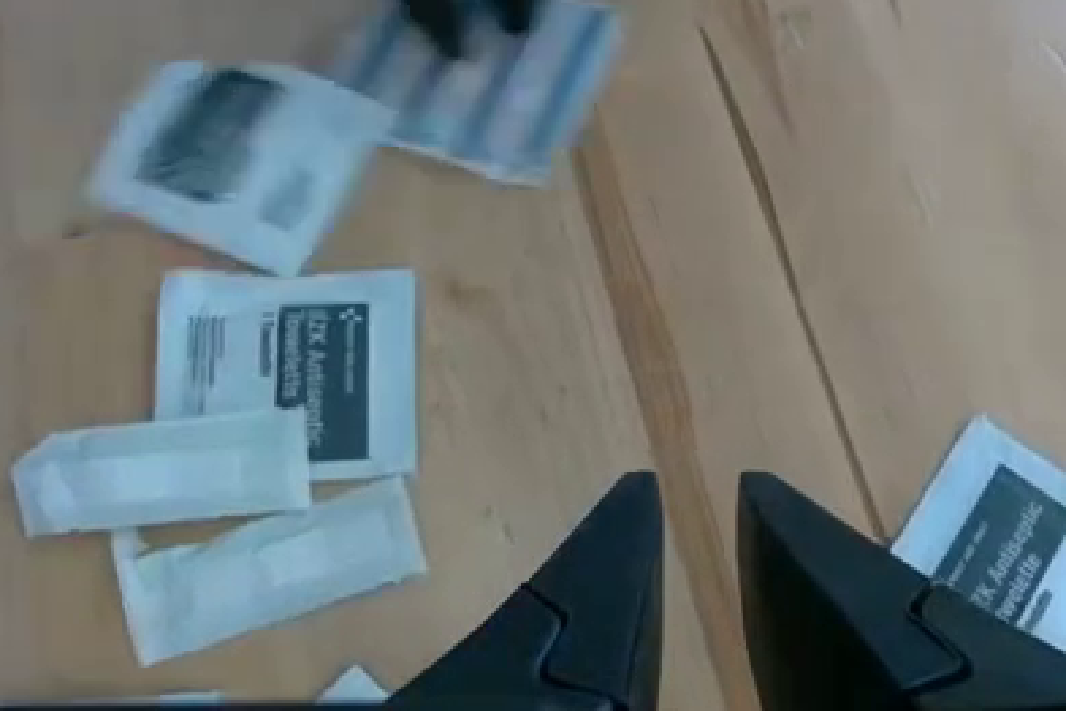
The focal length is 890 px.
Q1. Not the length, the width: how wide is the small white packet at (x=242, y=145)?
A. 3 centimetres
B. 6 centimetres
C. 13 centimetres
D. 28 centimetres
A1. B

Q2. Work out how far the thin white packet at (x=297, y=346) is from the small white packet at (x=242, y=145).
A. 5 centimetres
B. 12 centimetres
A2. A

